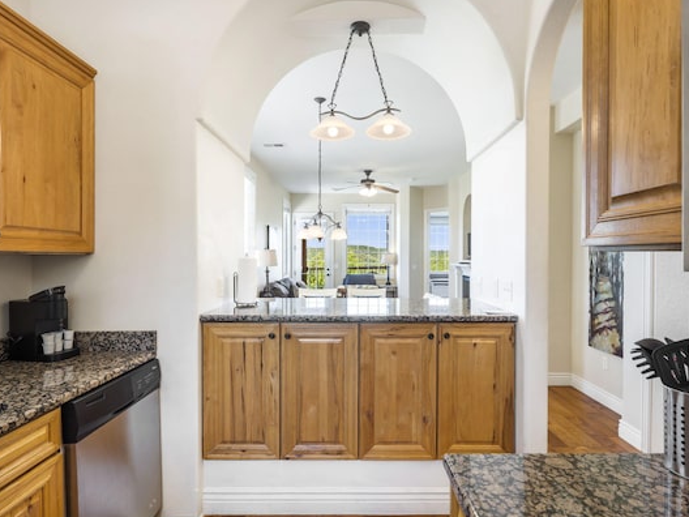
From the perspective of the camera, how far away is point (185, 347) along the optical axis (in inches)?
86.8

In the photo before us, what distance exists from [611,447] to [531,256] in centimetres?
194

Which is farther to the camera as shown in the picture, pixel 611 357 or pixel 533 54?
pixel 611 357

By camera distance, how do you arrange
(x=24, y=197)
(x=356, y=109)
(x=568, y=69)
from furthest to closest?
1. (x=356, y=109)
2. (x=568, y=69)
3. (x=24, y=197)

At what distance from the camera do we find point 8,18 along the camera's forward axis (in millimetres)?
1637

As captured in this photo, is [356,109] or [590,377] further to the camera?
[356,109]

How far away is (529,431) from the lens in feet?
7.11

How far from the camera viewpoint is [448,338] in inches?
87.6

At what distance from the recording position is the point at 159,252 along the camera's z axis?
7.20 feet

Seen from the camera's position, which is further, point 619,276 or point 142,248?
point 619,276

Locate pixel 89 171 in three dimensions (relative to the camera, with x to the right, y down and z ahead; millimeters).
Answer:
(-1274, -434, 2135)

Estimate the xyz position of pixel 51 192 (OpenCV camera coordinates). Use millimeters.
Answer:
(-1300, -293, 1901)

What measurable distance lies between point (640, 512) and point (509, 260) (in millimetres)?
1681

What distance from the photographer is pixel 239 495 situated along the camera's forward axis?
228 cm

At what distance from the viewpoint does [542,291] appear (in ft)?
7.05

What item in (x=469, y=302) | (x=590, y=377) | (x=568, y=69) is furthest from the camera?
(x=590, y=377)

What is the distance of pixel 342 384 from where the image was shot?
7.38 feet

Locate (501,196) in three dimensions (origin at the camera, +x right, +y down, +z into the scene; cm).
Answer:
(94, -37, 247)

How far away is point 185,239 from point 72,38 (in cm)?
117

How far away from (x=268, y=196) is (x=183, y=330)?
583cm

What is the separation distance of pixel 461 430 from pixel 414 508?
0.51m

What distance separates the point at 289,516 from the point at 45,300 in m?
1.65

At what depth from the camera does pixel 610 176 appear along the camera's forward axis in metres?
0.95
